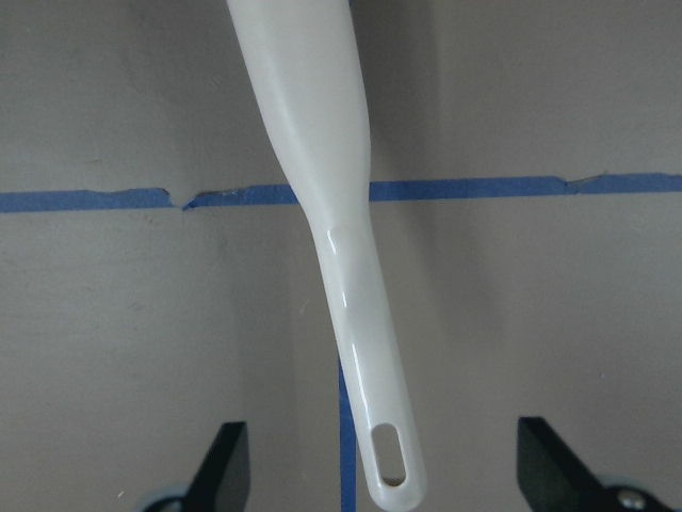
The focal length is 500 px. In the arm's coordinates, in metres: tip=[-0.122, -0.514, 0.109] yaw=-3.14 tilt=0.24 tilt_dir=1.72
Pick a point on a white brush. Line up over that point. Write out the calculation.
White brush: pixel (352, 300)
Spot straight below the gripper: (372, 382)
Error right in the image ≈ -0.007 m
Error up in the image ≈ 0.031 m
Image right, in the arm's axes = (cos(yaw), sin(yaw)) = (cos(-3.14), sin(-3.14)) = (-1.000, -0.002)
Image up, in the arm's axes = (-sin(yaw), cos(yaw)) = (0.002, -1.000)
Move = error right × image right + error up × image up = -0.007 × (-1.000, -0.002) + 0.031 × (0.002, -1.000) = (0.007, -0.031) m
Target = tip + move = (-0.122, -0.514) + (0.007, -0.031) = (-0.115, -0.545) m
Length of the move = √(0.007² + (-0.031)²) = 0.032 m
Lined up already (within 0.02 m)? 0.032 ≥ 0.02, so no
